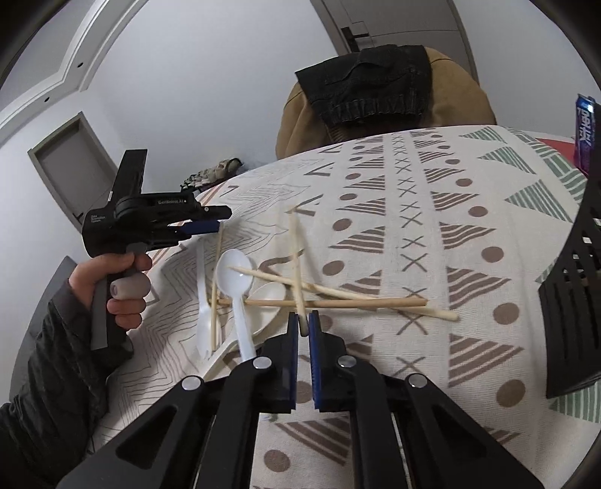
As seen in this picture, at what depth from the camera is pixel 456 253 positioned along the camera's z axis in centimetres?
13.6

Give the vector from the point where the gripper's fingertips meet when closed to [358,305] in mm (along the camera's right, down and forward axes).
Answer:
(35, -7, 10)

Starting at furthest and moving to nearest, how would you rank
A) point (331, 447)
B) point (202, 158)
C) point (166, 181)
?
point (166, 181) → point (202, 158) → point (331, 447)

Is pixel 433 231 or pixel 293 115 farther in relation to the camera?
pixel 293 115

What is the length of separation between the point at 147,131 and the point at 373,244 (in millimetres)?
2430

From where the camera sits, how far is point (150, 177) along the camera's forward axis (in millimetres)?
2062

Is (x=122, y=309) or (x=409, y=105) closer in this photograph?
(x=122, y=309)

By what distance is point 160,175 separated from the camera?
2.01 meters

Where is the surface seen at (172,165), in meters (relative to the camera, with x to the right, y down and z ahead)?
(-1.263, -0.911, 1.891)

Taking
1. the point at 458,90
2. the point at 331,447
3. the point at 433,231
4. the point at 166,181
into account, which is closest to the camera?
the point at 331,447

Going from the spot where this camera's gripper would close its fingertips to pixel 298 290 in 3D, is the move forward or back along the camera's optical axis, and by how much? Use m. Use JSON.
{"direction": "forward", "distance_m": 0.034}

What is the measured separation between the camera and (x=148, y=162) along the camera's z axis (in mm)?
1896

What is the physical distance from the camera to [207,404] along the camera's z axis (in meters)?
0.06

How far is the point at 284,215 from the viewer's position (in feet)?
0.84

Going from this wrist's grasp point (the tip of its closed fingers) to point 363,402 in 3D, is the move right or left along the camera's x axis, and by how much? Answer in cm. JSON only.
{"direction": "right", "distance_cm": 1.7}

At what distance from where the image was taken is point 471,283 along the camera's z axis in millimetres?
117

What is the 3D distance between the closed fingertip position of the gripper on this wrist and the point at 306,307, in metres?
0.03

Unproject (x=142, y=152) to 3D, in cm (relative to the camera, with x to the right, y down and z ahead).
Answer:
(-18.4, -12.2, 20.1)

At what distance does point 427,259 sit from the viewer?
0.14 meters

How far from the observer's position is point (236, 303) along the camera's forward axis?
17.5 centimetres

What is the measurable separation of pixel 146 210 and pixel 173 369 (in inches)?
5.91

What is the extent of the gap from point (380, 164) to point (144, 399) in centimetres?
37.0

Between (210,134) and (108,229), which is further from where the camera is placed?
(210,134)

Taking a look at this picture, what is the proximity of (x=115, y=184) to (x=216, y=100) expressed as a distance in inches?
66.29

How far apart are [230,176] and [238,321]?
173.4 cm

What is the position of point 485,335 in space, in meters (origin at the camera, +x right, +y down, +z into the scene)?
(0.104, 0.043, 0.093)

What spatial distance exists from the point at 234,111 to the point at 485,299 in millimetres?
1831
